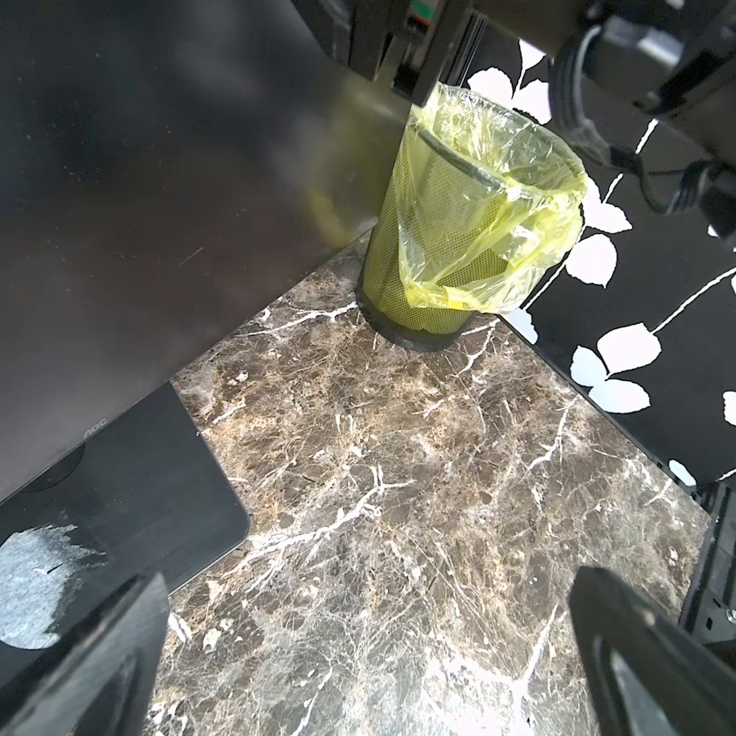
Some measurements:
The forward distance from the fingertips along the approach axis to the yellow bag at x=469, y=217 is 38 cm.
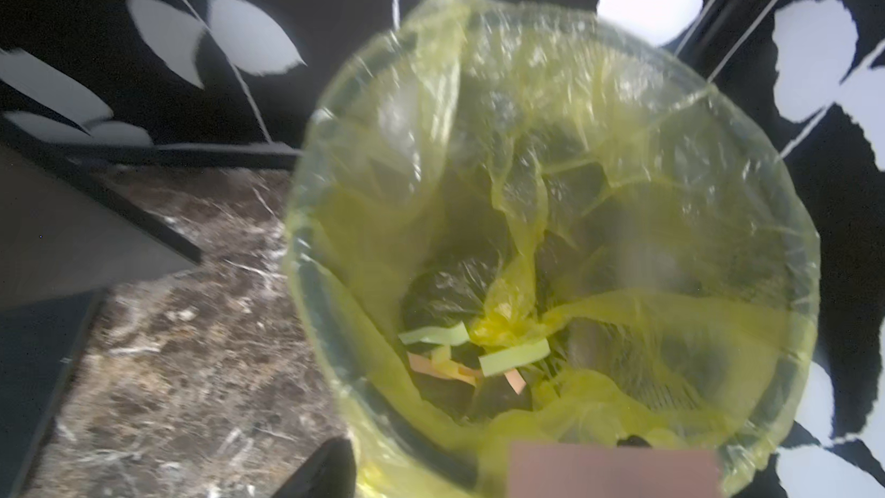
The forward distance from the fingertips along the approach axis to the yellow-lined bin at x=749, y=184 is 12 cm.
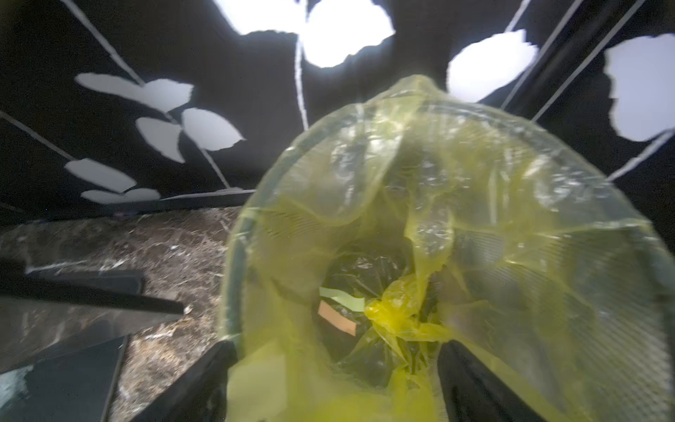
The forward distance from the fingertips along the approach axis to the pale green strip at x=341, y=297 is 20 cm.
